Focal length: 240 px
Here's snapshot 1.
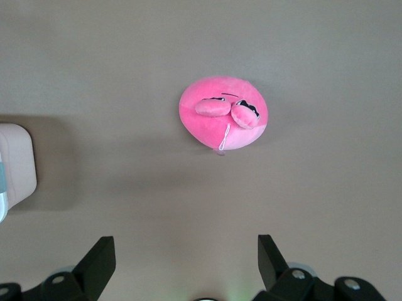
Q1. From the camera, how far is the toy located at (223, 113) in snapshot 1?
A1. Roughly 41.7 cm from the viewpoint.

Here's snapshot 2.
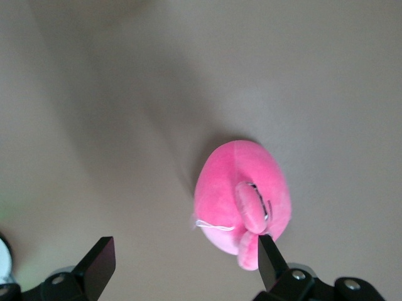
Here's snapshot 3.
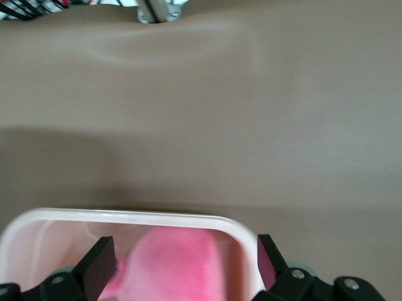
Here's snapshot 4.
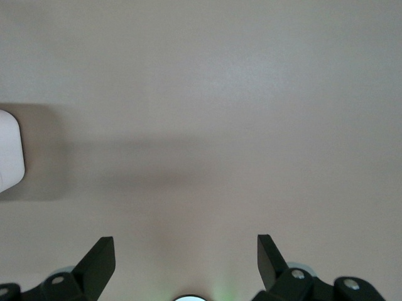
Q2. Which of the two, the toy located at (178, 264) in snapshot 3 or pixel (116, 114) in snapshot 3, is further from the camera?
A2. Pixel (116, 114) in snapshot 3 is deeper.

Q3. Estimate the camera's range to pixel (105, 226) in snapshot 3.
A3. About 43.1 cm.

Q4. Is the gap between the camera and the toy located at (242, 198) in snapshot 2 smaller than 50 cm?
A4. Yes

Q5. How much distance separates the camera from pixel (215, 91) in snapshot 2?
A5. Looks like 45.2 cm.

